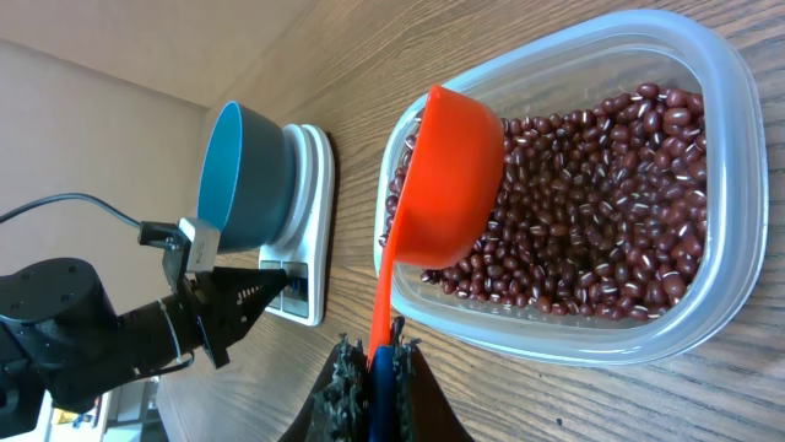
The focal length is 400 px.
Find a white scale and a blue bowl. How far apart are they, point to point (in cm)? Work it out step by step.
White scale: at (296, 252), depth ≈ 42.5 cm
Blue bowl: at (247, 188), depth ≈ 36.3 cm
Gap across the image ≈ 7.0 cm
Depth gap = 42.5 − 36.3 = 6.2 cm
Straight-line distance = √(gap across the image² + depth gap²) = √(7.0² + 6.2²) = 9.4 cm
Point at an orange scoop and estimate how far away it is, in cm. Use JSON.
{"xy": [454, 177], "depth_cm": 13.1}
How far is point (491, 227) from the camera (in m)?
0.200
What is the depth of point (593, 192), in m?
0.175
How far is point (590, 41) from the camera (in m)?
0.140
